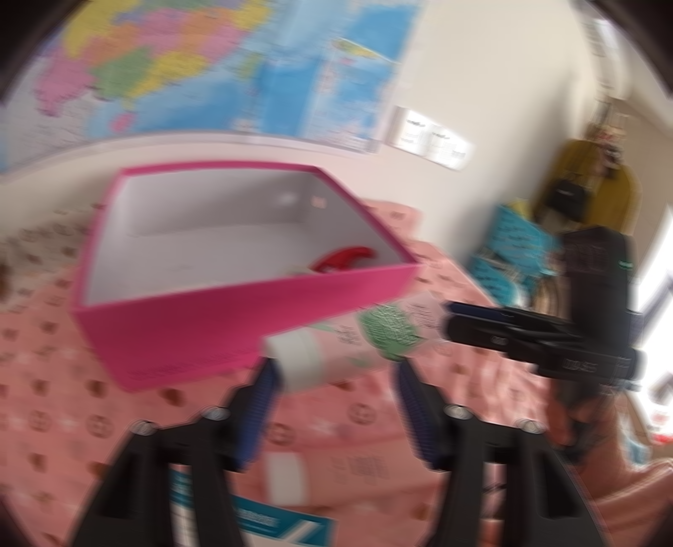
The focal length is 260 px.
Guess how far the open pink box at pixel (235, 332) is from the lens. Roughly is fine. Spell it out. Eighteen centimetres.
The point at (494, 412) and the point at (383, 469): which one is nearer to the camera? The point at (383, 469).
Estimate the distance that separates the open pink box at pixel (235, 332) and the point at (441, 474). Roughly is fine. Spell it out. Twenty-one centimetres.
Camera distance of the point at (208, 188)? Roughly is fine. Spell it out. Thirty centimetres.
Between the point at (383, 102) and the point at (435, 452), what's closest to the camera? The point at (435, 452).
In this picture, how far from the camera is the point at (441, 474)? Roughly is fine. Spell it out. Seventeen centimetres.
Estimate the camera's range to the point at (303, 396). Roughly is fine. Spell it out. Twenty-two centimetres.
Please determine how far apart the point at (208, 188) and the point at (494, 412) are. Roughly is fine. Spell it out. Forty-seven centimetres.
